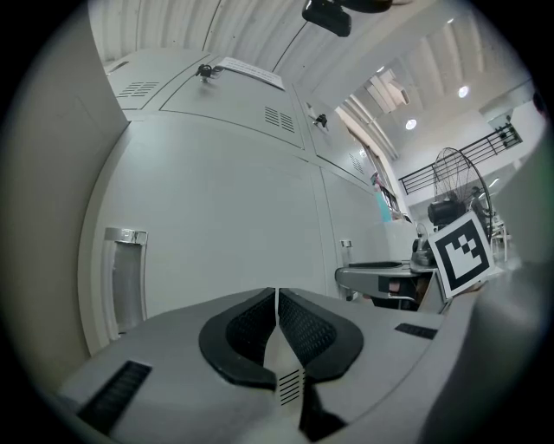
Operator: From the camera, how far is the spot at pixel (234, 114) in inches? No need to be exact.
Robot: 7 in
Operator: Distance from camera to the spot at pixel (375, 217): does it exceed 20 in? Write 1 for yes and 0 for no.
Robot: 0
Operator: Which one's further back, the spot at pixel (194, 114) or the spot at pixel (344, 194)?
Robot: the spot at pixel (344, 194)
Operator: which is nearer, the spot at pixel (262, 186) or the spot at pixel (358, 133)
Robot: the spot at pixel (262, 186)
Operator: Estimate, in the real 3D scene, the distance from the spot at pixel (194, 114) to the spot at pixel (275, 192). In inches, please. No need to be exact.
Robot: 7 in
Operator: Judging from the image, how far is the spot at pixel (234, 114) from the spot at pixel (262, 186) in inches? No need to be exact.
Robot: 6 in
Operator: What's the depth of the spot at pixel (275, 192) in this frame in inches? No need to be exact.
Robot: 7 in
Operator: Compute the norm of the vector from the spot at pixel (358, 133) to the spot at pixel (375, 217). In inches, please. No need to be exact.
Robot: 187 in
